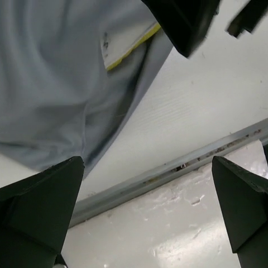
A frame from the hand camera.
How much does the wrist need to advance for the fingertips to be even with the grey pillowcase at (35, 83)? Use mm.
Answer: Around 102 mm to go.
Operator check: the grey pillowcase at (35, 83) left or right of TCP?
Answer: My answer: left.
